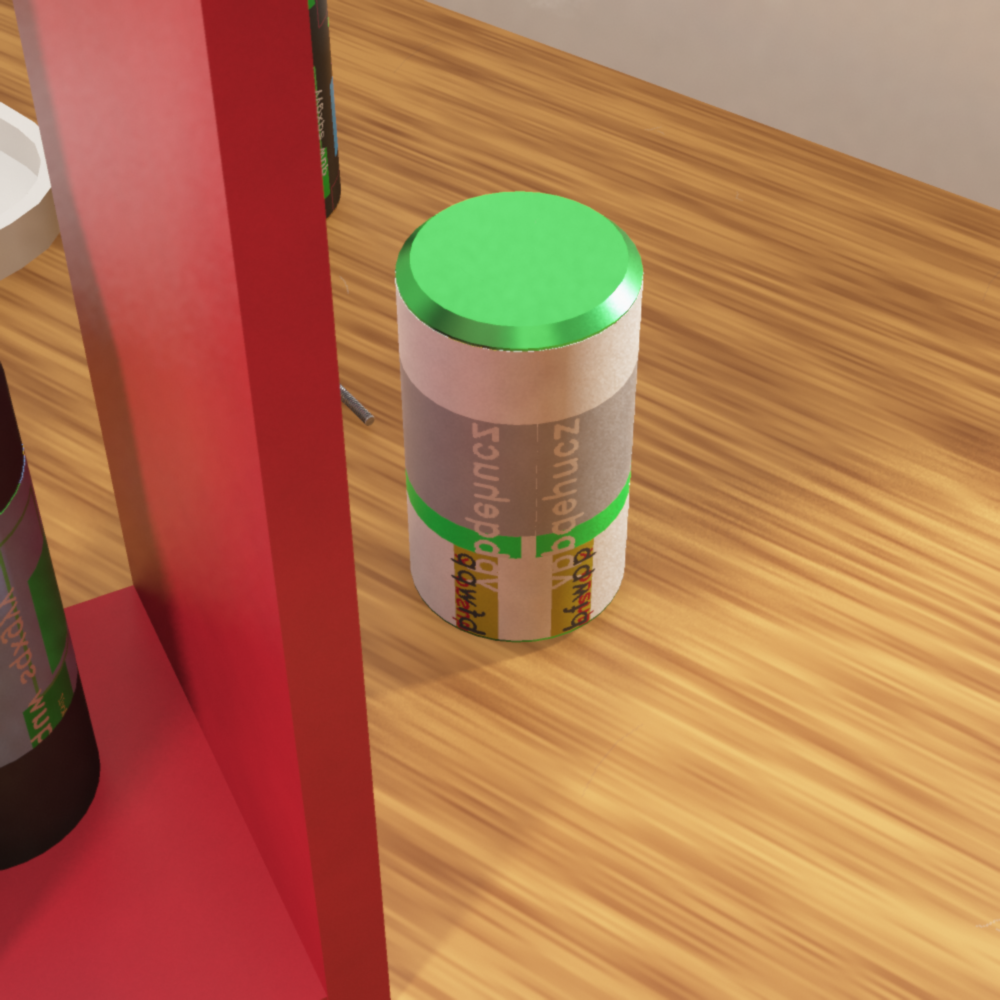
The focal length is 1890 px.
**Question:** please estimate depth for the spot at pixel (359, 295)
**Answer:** 68.4cm

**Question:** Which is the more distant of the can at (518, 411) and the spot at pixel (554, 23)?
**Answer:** the spot at pixel (554, 23)

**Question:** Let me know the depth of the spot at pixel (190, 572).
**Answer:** 45.1cm

